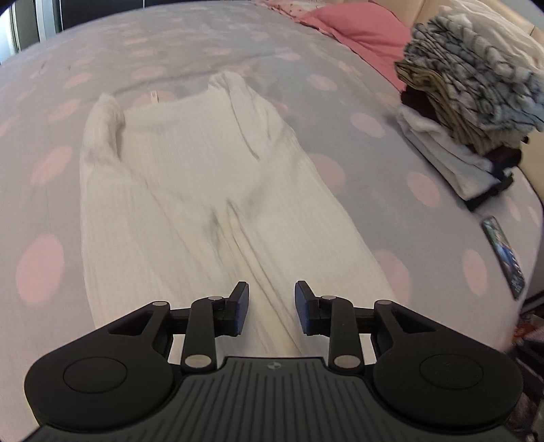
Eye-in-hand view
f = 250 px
- measured depth of the spot at pixel (366, 102) (centimetres): 42.7
- deeper object, the spot at pixel (338, 405) vs the spot at pixel (106, 225): spot at pixel (106, 225)
- the spot at pixel (73, 315) depth estimate (centimetres): 14.7
- camera range to the spot at pixel (440, 180) (centimetres): 34.3
